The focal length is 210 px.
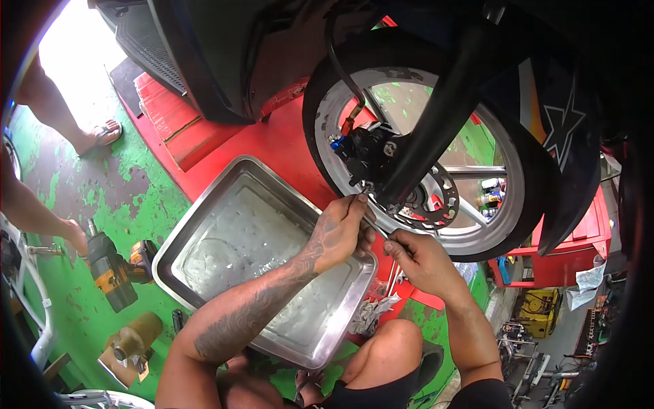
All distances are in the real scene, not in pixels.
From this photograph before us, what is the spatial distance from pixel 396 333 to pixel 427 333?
0.682m

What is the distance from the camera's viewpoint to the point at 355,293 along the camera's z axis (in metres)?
0.503

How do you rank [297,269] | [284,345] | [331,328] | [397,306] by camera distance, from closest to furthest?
[297,269] → [284,345] → [331,328] → [397,306]

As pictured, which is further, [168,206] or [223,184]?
[168,206]

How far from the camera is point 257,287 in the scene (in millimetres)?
249

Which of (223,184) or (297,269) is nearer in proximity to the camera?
(297,269)

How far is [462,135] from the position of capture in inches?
48.95

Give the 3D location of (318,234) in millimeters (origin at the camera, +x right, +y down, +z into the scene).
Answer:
(1, 35, 277)

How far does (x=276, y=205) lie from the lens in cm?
48.7

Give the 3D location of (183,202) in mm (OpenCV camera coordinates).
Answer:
(-397, -19, 525)

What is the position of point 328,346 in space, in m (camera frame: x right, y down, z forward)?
(0.028, 0.337, 0.430)

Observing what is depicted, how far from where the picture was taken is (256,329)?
243 millimetres

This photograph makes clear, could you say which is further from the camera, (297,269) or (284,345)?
(284,345)

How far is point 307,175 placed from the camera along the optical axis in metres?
0.537

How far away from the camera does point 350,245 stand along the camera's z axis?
273 mm

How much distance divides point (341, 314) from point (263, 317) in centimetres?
29.9

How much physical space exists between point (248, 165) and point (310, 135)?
16.3cm

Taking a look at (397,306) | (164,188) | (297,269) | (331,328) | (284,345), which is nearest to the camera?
(297,269)

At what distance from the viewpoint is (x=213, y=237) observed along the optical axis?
408 millimetres

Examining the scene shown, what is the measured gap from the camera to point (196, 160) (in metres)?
0.296

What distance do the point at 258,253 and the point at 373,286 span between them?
327mm

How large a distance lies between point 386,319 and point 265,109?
25.85 inches

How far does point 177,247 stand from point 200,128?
236 mm
